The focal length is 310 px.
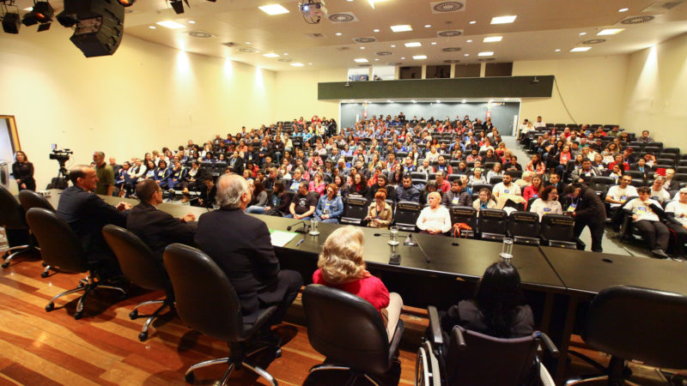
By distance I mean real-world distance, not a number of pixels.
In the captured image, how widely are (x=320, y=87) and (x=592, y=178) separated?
14.4 meters

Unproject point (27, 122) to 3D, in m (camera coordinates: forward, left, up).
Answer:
(7.52, 7.77, 1.74)

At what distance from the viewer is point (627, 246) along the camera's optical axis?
4.84 m

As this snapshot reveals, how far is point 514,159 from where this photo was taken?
25.4ft

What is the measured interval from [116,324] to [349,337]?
87.6 inches

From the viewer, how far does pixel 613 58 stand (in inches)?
516

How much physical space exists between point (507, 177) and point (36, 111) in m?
10.9

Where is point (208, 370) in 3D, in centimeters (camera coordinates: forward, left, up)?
(209, 93, -121)

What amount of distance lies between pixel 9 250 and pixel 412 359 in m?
5.05

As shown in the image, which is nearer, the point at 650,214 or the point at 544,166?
the point at 650,214

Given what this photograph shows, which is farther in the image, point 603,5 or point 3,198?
point 603,5

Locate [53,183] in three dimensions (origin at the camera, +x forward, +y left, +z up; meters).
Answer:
(6.84, 6.49, 0.22)

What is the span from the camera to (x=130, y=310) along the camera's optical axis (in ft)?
9.09

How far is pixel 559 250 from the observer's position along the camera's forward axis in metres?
2.46

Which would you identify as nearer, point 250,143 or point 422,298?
point 422,298

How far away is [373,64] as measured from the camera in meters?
15.7

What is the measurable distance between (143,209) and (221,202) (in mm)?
994

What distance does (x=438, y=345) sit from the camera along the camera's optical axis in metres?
1.52

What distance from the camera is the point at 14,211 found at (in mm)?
3408

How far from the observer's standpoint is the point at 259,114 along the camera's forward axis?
17172 mm

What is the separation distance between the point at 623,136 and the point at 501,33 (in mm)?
6394

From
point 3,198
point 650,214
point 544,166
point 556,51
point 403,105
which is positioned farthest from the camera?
point 403,105

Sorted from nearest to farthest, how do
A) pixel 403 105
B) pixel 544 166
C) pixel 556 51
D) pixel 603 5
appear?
pixel 603 5 → pixel 544 166 → pixel 556 51 → pixel 403 105
